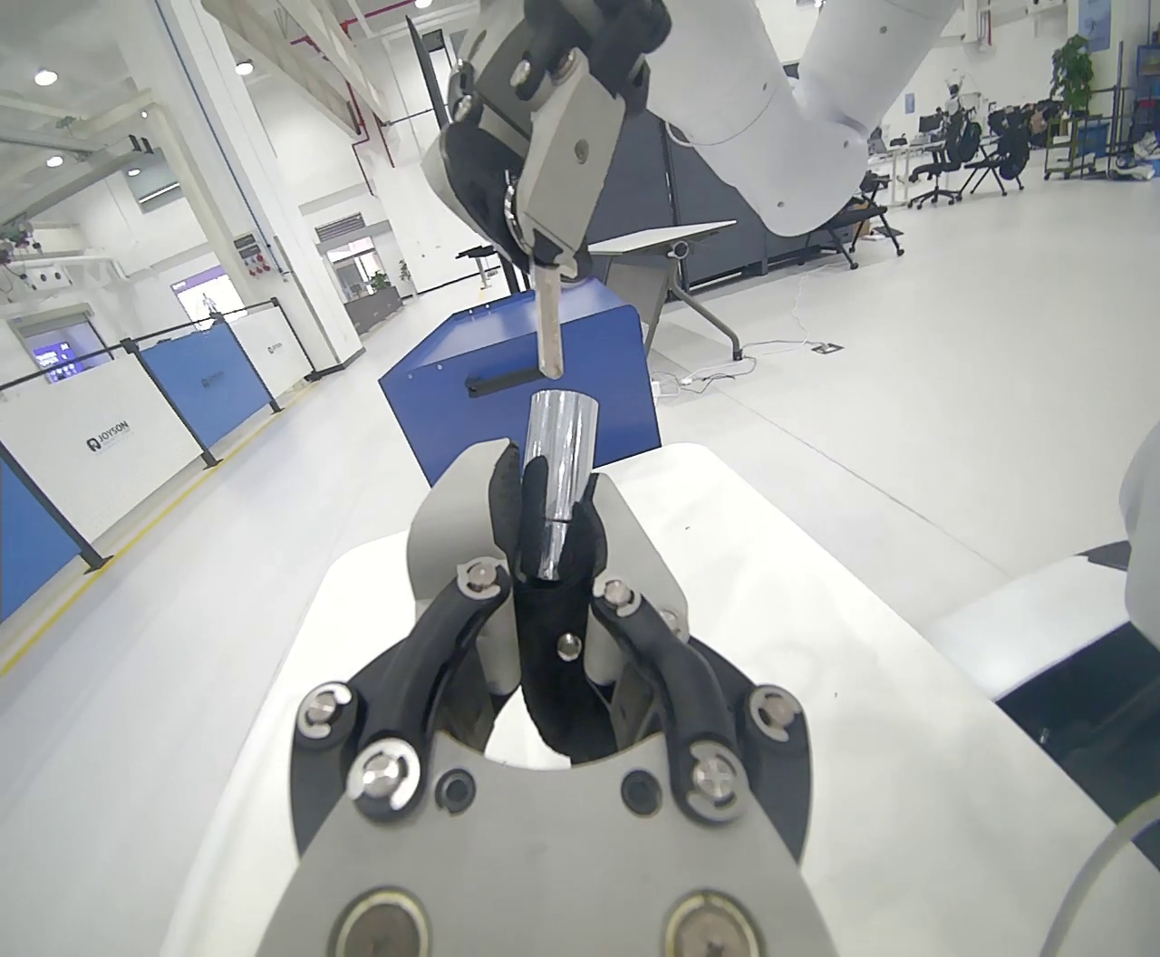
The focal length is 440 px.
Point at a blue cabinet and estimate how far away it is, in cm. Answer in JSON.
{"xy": [518, 371], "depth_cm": 64.4}
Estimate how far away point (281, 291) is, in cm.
511.1
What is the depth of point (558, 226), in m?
0.121
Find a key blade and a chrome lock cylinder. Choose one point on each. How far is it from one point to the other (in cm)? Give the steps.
Key blade: pixel (548, 326), depth ~ 13.7 cm
Chrome lock cylinder: pixel (555, 478), depth ~ 11.3 cm
Gap in the image plane ~ 4.9 cm
Depth gap = 13.7 - 11.3 = 2.4 cm
Total distance = sqrt(gap in the image plane**2 + depth gap**2) = sqrt(4.9**2 + 2.4**2) = 5.5 cm
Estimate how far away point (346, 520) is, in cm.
213.7
